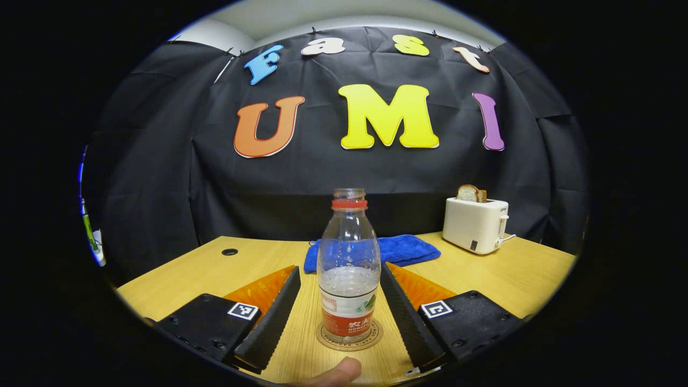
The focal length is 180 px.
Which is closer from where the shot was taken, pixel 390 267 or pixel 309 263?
pixel 390 267

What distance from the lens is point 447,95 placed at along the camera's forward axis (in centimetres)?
46.2

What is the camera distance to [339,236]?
0.13m

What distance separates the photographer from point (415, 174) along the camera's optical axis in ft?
1.60

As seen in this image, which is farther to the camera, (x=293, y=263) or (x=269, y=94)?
(x=269, y=94)

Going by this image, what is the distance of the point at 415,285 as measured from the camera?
102mm

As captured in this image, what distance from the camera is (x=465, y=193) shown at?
41.9 centimetres

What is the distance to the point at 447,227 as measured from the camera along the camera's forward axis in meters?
0.46

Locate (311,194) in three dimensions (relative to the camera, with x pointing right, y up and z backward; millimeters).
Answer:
(-95, 4, -502)

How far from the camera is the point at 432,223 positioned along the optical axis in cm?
52.3

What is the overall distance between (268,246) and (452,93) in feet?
3.01

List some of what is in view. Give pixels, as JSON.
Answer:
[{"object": "coaster", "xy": [351, 346]}, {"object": "water bottle", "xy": [349, 269]}]

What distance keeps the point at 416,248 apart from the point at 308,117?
554mm

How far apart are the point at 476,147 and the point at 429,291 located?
2.042ft

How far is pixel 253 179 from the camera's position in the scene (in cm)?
51.1

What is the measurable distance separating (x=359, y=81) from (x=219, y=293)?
2.595 ft

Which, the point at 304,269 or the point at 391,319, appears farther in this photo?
the point at 304,269

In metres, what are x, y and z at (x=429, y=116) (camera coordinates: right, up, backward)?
(0.299, 0.310, -0.477)
